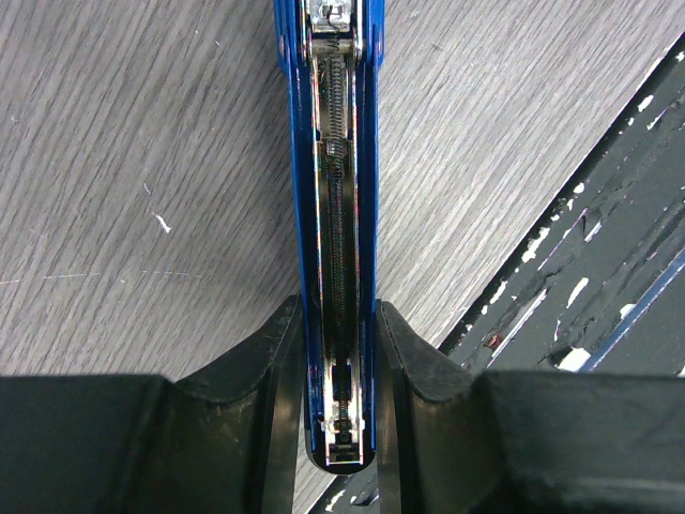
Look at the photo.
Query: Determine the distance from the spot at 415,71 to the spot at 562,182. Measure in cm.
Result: 7.0 centimetres.
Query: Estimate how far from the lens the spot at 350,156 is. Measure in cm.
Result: 11.6 centimetres.
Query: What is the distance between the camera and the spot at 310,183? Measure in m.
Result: 0.119 metres.
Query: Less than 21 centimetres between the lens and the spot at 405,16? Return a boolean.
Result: True
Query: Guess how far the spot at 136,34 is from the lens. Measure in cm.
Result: 12.2 centimetres.
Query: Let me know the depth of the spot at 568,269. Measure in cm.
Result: 16.8 centimetres.
